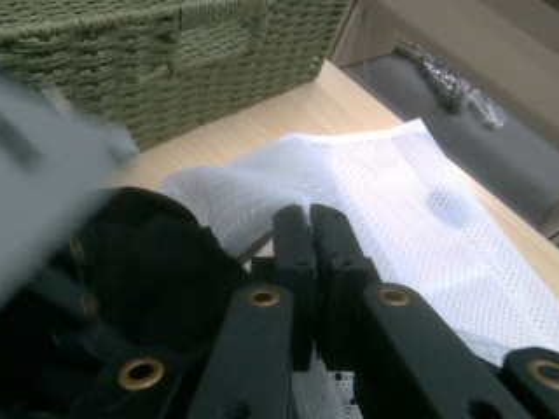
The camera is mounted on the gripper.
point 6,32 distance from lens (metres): 0.186
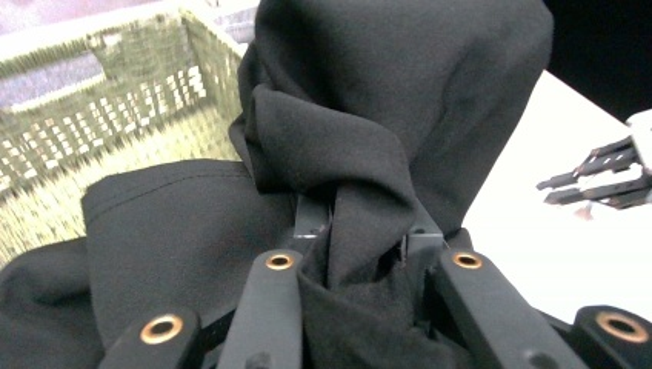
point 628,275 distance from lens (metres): 0.346
